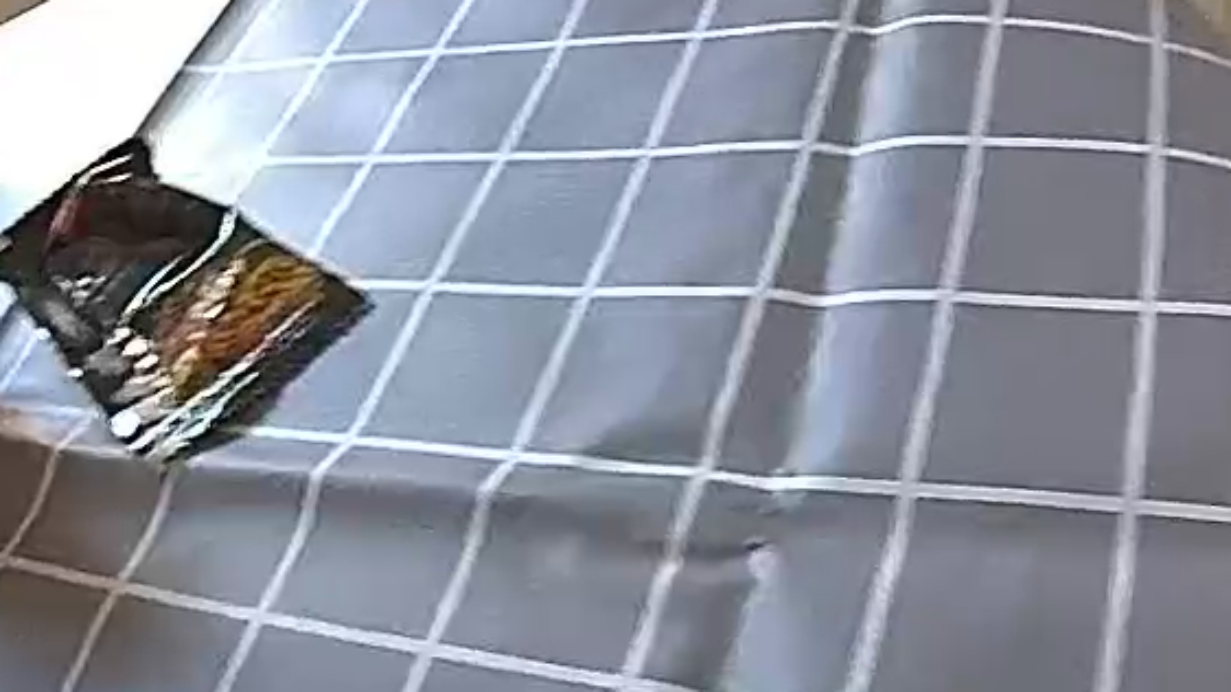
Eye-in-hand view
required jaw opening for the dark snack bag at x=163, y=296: 5.1 cm
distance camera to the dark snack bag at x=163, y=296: 28.4 cm
